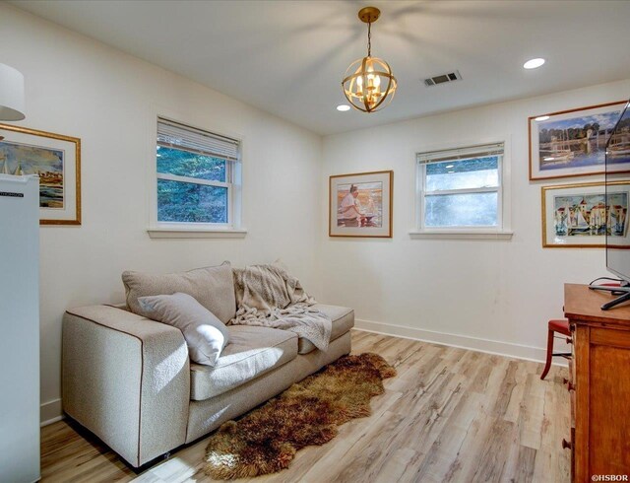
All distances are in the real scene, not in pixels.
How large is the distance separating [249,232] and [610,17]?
324cm

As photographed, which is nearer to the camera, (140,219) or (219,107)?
(140,219)

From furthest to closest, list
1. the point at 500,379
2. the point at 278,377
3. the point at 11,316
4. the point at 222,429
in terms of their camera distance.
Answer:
the point at 500,379
the point at 278,377
the point at 222,429
the point at 11,316

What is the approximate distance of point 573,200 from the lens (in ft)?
10.1

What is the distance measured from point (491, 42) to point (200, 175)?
8.61ft

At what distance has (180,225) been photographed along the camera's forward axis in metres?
3.04

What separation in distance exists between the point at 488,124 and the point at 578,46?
44.2 inches

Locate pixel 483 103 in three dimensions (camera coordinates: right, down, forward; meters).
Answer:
(1.75, -1.43, 3.49)

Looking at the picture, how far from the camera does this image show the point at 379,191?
13.8 feet

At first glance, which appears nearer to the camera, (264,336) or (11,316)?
(11,316)

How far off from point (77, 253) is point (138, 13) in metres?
1.61

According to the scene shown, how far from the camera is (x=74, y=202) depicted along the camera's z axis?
7.47 ft

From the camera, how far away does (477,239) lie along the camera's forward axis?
3.57m

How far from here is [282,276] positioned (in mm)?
3408

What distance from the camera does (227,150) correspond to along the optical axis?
11.2 ft

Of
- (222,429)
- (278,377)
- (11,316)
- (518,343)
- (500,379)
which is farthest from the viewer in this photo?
(518,343)

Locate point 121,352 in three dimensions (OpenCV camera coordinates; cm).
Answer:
(-100, 57, 173)

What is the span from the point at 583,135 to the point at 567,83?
487mm

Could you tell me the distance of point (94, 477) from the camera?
1665mm

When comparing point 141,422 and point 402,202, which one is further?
point 402,202

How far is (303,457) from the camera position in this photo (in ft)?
5.97

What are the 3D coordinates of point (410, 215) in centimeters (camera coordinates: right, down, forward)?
(114, -31, 398)

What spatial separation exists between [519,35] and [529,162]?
1.38m
